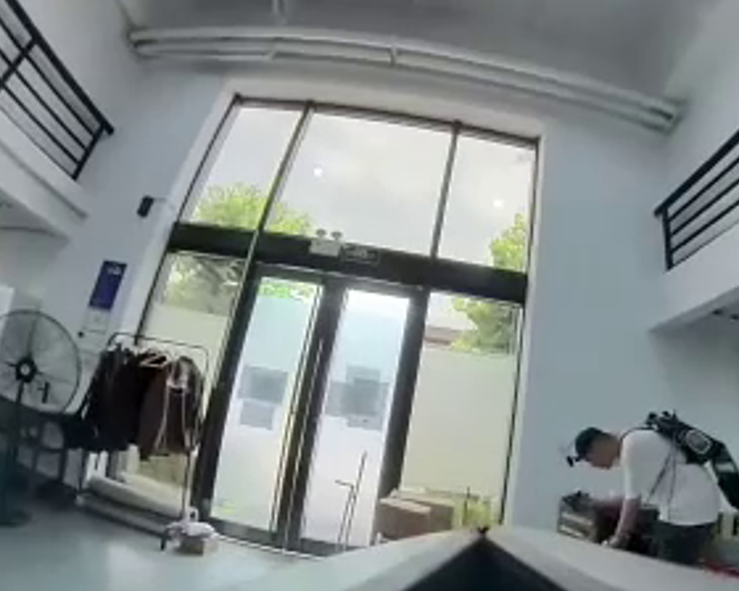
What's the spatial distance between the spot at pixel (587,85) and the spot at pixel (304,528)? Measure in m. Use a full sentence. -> The estimated distance from the spot at pixel (304,528) to the spot at pixel (587,85) is 4.91 m.
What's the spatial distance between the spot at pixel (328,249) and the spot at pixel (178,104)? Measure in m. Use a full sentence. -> The estimated distance from the spot at pixel (178,104) to the spot at pixel (328,249) is 2.58 m.
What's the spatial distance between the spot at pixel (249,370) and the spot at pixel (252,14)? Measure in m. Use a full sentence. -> The estimated distance from the spot at pixel (252,14) to the spot at pixel (249,370) is 4.14 m.
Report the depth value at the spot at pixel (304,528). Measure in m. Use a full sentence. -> The spot at pixel (304,528) appears at a camera distance of 3.02 m.
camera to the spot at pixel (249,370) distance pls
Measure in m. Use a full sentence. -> The camera's distance to the spot at pixel (249,370) comes out to 3.50 m.
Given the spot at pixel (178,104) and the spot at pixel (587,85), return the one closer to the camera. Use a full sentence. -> In this photo, of the spot at pixel (178,104) and the spot at pixel (587,85), the one closer to the camera is the spot at pixel (587,85).
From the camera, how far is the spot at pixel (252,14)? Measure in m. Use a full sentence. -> Along the camera's viewing axis, the spot at pixel (252,14) is 4.44 m out.
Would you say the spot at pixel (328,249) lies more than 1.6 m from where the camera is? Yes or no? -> Yes
